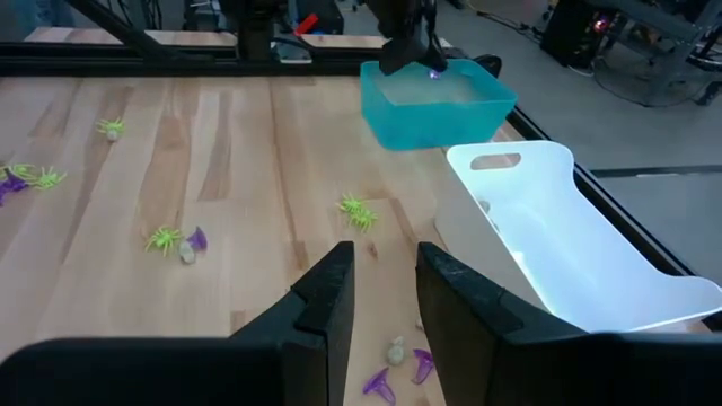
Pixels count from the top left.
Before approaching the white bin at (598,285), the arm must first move 20.5 centimeters to the right and 13.0 centimeters down.
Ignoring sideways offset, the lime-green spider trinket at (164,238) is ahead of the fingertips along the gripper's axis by 19.7 centimeters.
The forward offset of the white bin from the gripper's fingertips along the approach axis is 18.4 centimeters.
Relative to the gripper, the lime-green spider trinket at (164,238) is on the left.
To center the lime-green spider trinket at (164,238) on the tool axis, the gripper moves 18.5 centimeters to the left and 9.0 centimeters down.
